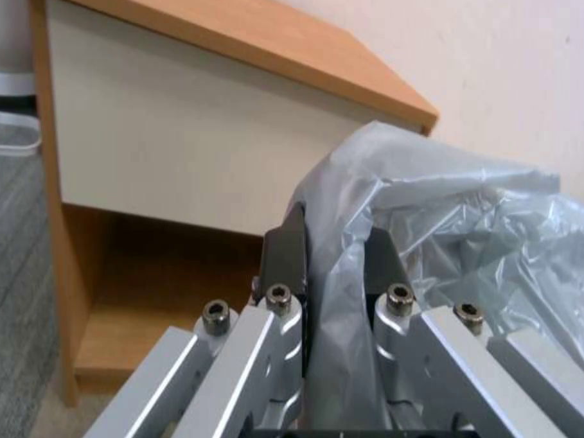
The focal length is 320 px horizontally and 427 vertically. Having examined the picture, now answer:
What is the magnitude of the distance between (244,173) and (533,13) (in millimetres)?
770

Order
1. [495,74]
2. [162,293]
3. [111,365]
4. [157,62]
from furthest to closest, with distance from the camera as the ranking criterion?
1. [495,74]
2. [162,293]
3. [111,365]
4. [157,62]

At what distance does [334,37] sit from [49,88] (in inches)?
14.32

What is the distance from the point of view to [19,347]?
48.5cm

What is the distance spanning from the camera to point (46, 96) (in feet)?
0.880

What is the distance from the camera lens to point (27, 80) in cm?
81.4

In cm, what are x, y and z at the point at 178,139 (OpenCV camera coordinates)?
(-10.9, -5.8, 30.4)

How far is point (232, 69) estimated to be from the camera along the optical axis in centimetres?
28.1

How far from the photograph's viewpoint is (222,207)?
1.144 feet

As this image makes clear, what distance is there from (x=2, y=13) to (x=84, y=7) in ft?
2.409

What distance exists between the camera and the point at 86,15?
0.794 ft

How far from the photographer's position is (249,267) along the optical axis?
0.665 metres

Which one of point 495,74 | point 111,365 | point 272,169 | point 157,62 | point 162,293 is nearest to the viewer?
point 157,62

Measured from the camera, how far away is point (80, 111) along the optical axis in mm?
276

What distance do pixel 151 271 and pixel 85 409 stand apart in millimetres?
184

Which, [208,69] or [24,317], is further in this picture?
[24,317]

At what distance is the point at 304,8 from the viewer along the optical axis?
60.5 centimetres

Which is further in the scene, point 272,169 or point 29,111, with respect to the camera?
point 29,111

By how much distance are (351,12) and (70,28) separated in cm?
51.9

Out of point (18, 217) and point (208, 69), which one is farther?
point (18, 217)

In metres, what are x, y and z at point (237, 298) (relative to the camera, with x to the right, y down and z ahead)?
(-0.103, 0.112, 0.598)

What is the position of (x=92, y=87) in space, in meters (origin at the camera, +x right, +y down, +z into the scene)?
(-0.171, -0.085, 0.269)

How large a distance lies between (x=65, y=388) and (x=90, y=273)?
12.2 centimetres
